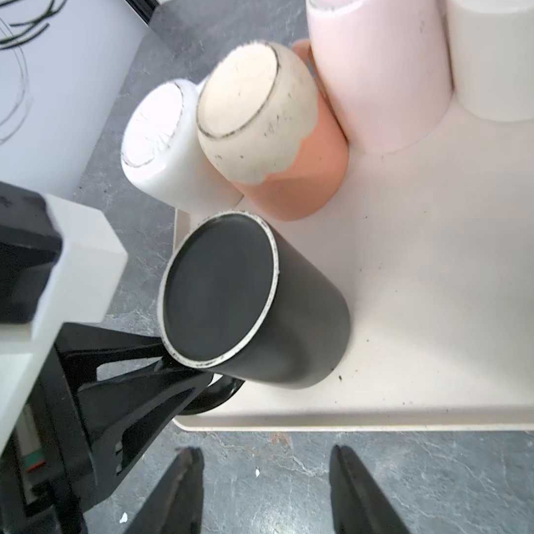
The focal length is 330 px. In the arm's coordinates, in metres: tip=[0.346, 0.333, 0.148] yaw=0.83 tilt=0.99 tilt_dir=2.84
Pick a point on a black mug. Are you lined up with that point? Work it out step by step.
Black mug: at (263, 309)
Going straight down, the gripper lands at: (383, 438)
Gap right in the picture ≈ -0.019 m
Gap up in the picture ≈ 0.053 m
Picture right, in the arm's axes = (cos(yaw), sin(yaw)) = (cos(0.83), sin(0.83)) = (0.675, 0.738)
Picture up, in the arm's axes = (-sin(yaw), cos(yaw)) = (-0.738, 0.675)
Move = gap right × picture right + gap up × picture up = -0.019 × (0.675, 0.738) + 0.053 × (-0.738, 0.675) = (-0.052, 0.022) m
Goal = tip + move = (0.346, 0.333) + (-0.052, 0.022) = (0.294, 0.355) m
Distance to move = √((-0.052)² + 0.022²) = 0.056 m
Lined up (within 0.02 m)? 0.056 ≥ 0.02, so no
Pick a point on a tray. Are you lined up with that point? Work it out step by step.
Tray: at (518, 288)
Going straight down, the gripper lands at: (383, 438)
Gap right in the picture ≈ 0.085 m
Gap up in the picture ≈ 0.072 m
Picture right, in the arm's axes = (cos(yaw), sin(yaw)) = (cos(0.83), sin(0.83)) = (0.675, 0.738)
Picture up, in the arm's axes = (-sin(yaw), cos(yaw)) = (-0.738, 0.675)
Move = gap right × picture right + gap up × picture up = 0.085 × (0.675, 0.738) + 0.072 × (-0.738, 0.675) = (0.004, 0.111) m
Goal = tip + move = (0.346, 0.333) + (0.004, 0.111) = (0.350, 0.444) m
Distance to move = √(0.004² + 0.111²) = 0.111 m
Lined up (within 0.02 m)? 0.111 ≥ 0.02, so no
